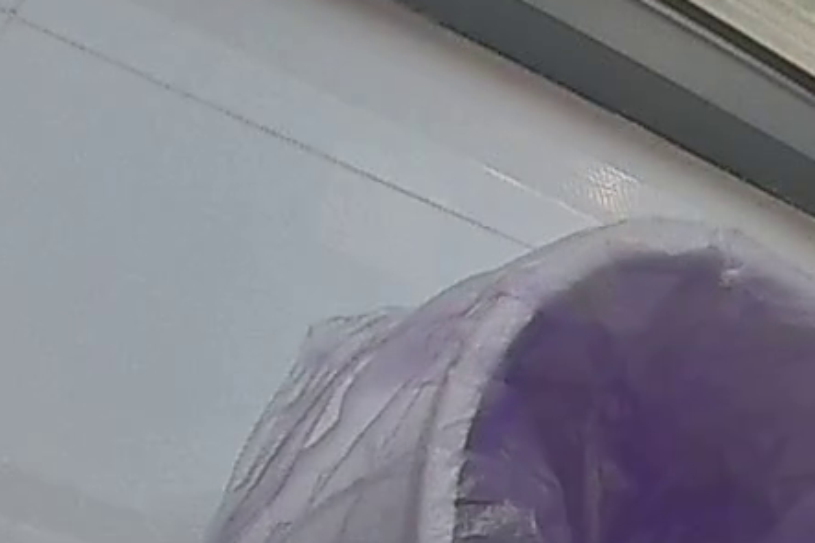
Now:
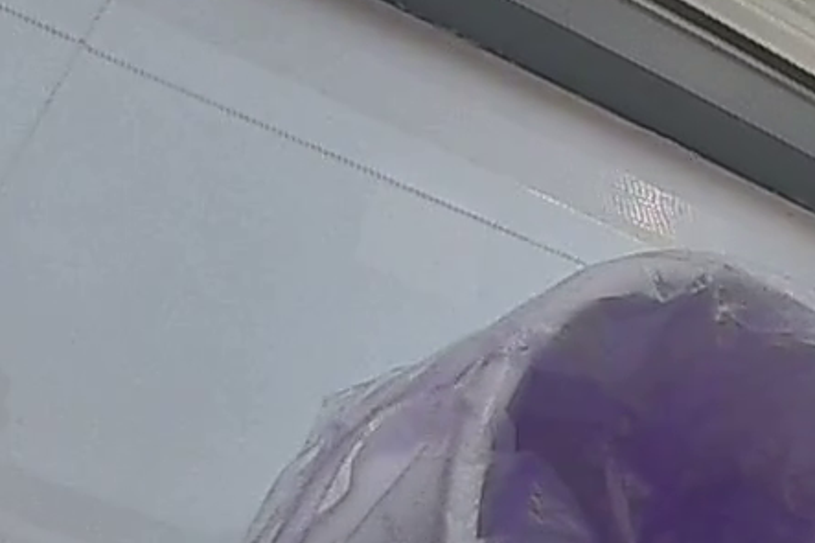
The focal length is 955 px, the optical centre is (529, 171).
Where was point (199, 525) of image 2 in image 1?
[141, 520]
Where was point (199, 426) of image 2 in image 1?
[141, 416]
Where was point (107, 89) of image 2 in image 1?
[50, 64]
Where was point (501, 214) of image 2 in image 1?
[457, 200]
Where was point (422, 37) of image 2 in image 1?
[377, 18]
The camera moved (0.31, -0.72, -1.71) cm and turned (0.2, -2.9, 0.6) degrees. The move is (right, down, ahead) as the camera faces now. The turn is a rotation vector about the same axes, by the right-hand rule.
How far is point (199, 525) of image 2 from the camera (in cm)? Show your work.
Match in image 1: (141, 520)
Lens distortion: too large to triangulate
Depth by eye ~ 42.6 cm
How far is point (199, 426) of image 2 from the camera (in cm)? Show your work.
Match in image 1: (141, 416)
Lens distortion: too large to triangulate
Depth by eye ~ 45.0 cm
